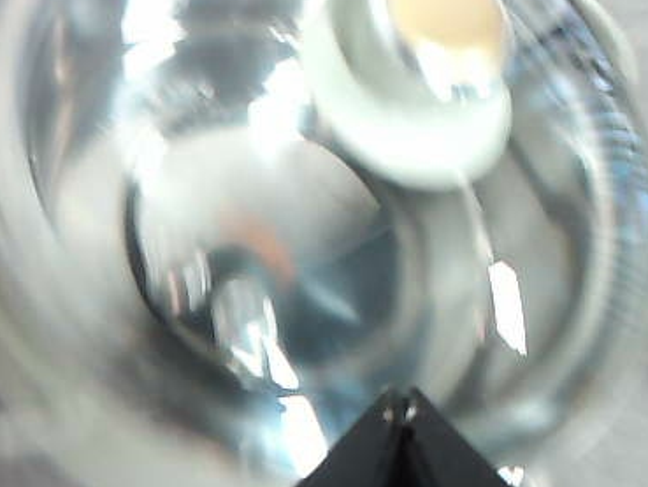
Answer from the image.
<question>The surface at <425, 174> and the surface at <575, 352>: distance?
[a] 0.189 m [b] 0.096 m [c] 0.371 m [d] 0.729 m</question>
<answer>b</answer>
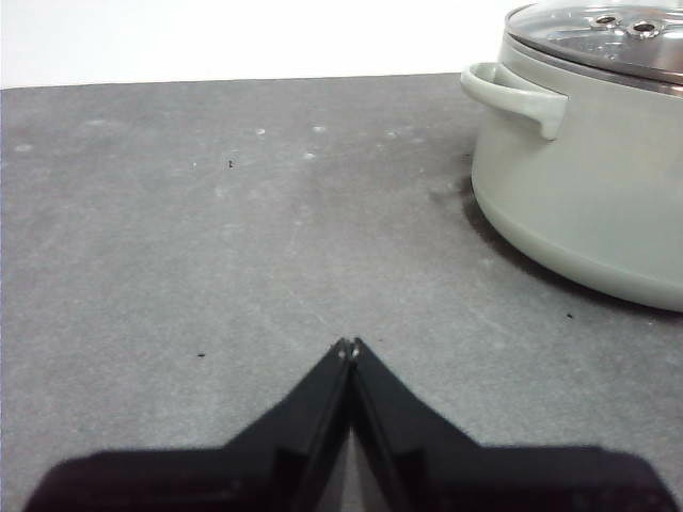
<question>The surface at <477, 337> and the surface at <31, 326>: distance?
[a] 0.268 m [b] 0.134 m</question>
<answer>a</answer>
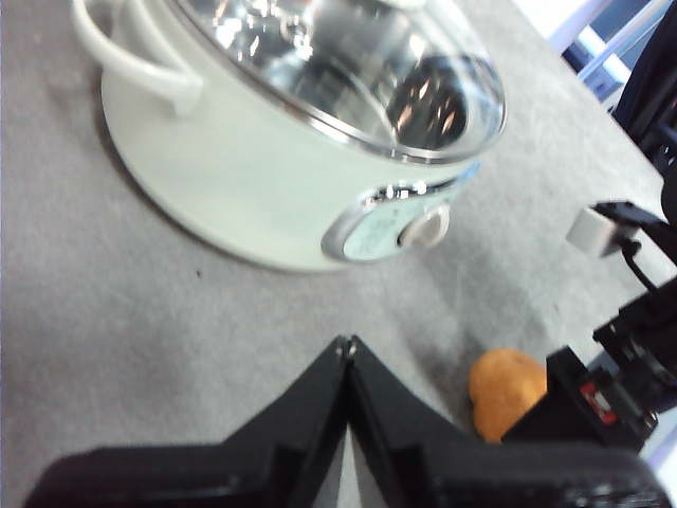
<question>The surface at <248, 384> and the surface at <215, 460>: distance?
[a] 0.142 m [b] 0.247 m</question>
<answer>b</answer>
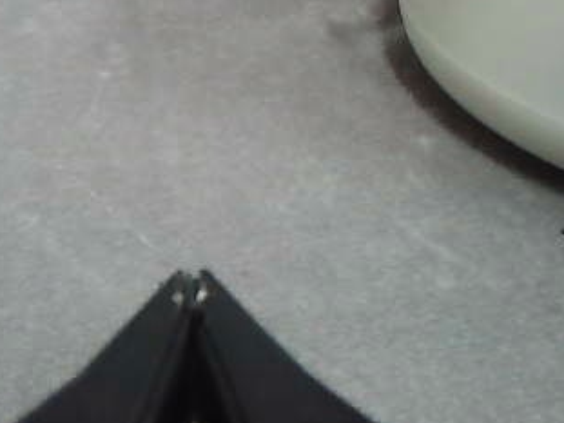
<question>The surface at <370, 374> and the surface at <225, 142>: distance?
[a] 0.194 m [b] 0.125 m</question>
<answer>b</answer>
